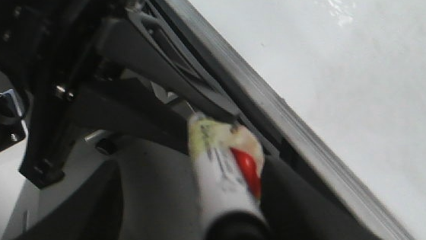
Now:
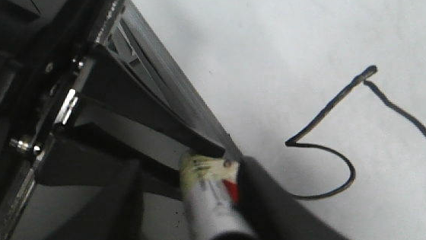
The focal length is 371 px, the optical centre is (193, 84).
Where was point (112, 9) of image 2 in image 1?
moved
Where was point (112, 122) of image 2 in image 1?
moved
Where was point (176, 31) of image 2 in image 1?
[229, 15]
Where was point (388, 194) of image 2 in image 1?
out of view
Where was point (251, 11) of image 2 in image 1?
out of view
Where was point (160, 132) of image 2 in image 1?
moved
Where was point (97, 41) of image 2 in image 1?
moved
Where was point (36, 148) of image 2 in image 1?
moved
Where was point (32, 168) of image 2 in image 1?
moved
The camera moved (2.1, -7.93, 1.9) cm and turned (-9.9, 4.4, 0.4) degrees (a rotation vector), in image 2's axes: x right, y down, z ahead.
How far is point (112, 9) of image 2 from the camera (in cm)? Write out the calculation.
Match in image 1: it moved, so can't triangulate
Depth ≈ 16.9 cm
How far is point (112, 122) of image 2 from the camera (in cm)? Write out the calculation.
Match in image 1: it moved, so can't triangulate
Depth ≈ 16.9 cm
